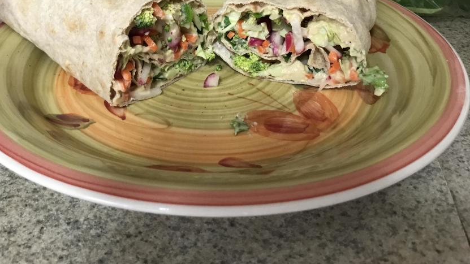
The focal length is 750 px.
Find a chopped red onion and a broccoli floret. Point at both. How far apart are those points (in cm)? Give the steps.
Chopped red onion: at (297, 34), depth ≈ 38.8 cm
Broccoli floret: at (250, 63), depth ≈ 39.9 cm
Offset across the image ≈ 2.8 cm
Depth offset = 39.9 - 38.8 = 1.1 cm
Distance = √(offset across the image² + depth offset²) = √(2.8² + 1.1²) = 3.0 cm
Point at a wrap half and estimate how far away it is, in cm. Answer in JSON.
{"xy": [103, 23], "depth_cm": 36.2}
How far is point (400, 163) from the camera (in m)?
0.302
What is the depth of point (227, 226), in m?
0.314
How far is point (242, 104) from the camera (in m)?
0.378
